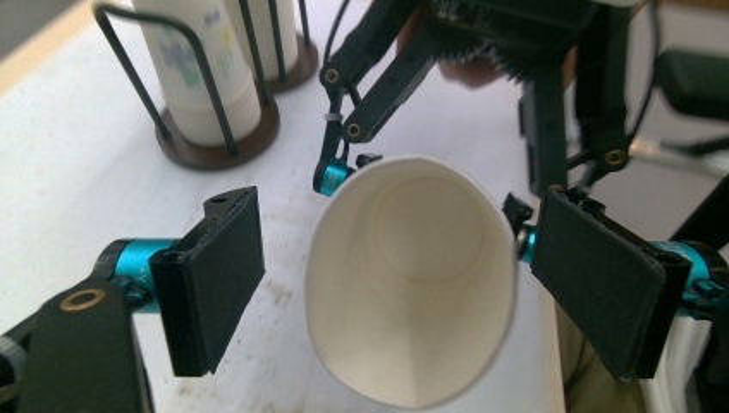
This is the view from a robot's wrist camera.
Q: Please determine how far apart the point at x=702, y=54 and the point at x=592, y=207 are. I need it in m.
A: From the point at x=702, y=54 to the point at x=592, y=207 it is 0.369 meters.
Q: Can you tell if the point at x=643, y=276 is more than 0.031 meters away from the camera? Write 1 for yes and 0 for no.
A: 1
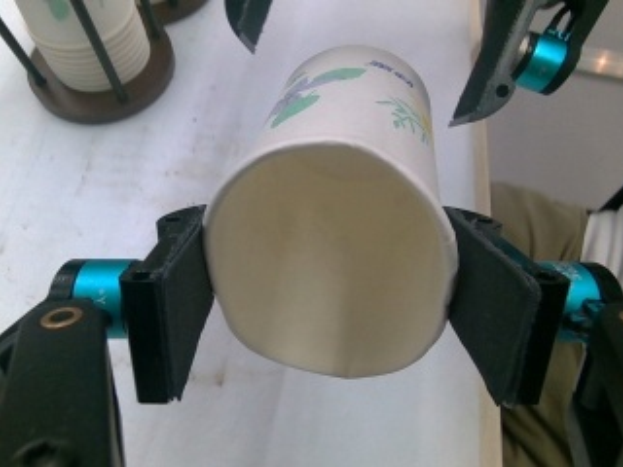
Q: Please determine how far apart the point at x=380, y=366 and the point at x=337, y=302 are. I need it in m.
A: From the point at x=380, y=366 to the point at x=337, y=302 it is 0.018 meters.
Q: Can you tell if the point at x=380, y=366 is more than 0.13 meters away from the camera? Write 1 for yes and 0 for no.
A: 0
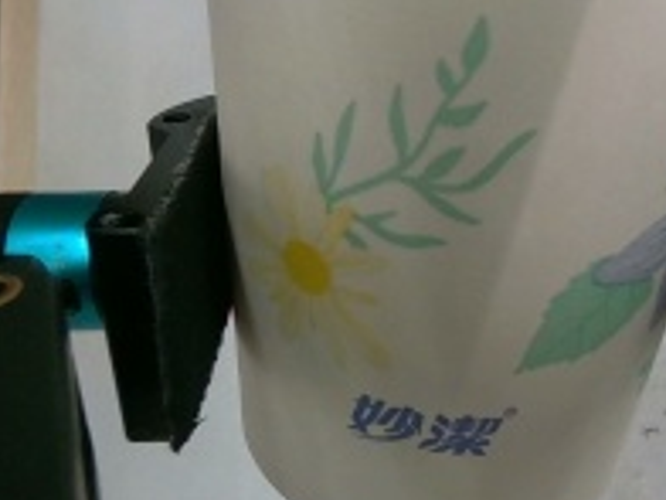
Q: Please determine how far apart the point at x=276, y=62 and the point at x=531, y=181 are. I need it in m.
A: From the point at x=276, y=62 to the point at x=531, y=181 it is 0.027 meters.
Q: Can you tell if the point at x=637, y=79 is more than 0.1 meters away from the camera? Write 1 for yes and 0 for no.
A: 0
